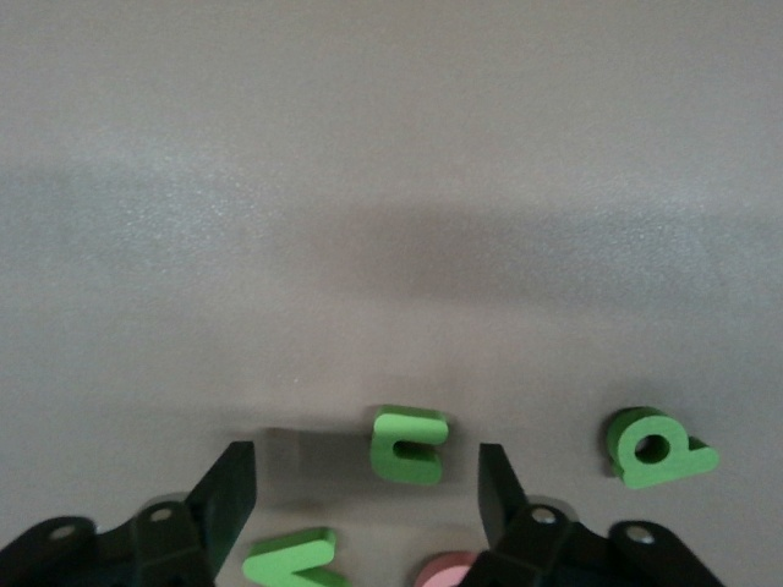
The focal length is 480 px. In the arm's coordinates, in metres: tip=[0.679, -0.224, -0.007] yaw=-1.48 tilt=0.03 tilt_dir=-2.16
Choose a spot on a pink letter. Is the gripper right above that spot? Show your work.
Pink letter: at (443, 570)
Going straight down, the gripper lands at: (365, 477)
Offset right in the picture ≈ 0.026 m
Offset up in the picture ≈ -0.032 m
Picture right, in the arm's axes = (cos(yaw), sin(yaw)) = (cos(-1.48), sin(-1.48)) = (0.091, -0.996)
Picture up, in the arm's axes = (-sin(yaw), cos(yaw)) = (0.996, 0.091)
Move = offset right * picture right + offset up * picture up = 0.026 * (0.091, -0.996) + (-0.032) * (0.996, 0.091) = (-0.030, -0.029) m
New position = tip + move = (0.679, -0.224) + (-0.030, -0.029) = (0.649, -0.253) m
Length of the move = sqrt((-0.030)^2 + (-0.029)^2) = 0.042 m
Lined up (within 0.02 m)? 0.042 >= 0.02, so no
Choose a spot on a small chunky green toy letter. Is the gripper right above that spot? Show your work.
Small chunky green toy letter: at (410, 445)
Going straight down, the gripper lands at: (365, 477)
Offset right in the picture ≈ 0.016 m
Offset up in the picture ≈ 0.012 m
Picture right, in the arm's axes = (cos(yaw), sin(yaw)) = (cos(-1.48), sin(-1.48)) = (0.091, -0.996)
Picture up, in the arm's axes = (-sin(yaw), cos(yaw)) = (0.996, 0.091)
Move = offset right * picture right + offset up * picture up = 0.016 * (0.091, -0.996) + 0.012 * (0.996, 0.091) = (0.013, -0.015) m
New position = tip + move = (0.679, -0.224) + (0.013, -0.015) = (0.692, -0.239) m
Length of the move = sqrt(0.013^2 + (-0.015)^2) = 0.01985 m
Lined up (within 0.02 m)? 0.01985 < 0.02, so yes
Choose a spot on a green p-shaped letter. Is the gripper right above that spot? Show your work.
Green p-shaped letter: at (656, 450)
Going straight down, the gripper lands at: (365, 477)
Offset right in the picture ≈ 0.100 m
Offset up in the picture ≈ 0.008 m
Picture right, in the arm's axes = (cos(yaw), sin(yaw)) = (cos(-1.48), sin(-1.48)) = (0.091, -0.996)
Picture up, in the arm's axes = (-sin(yaw), cos(yaw)) = (0.996, 0.091)
Move = offset right * picture right + offset up * picture up = 0.100 * (0.091, -0.996) + 0.008 * (0.996, 0.091) = (0.017, -0.099) m
New position = tip + move = (0.679, -0.224) + (0.017, -0.099) = (0.696, -0.323) m
Length of the move = sqrt(0.017^2 + (-0.099)^2) = 0.100 m
Lined up (within 0.02 m)? 0.100 >= 0.02, so no
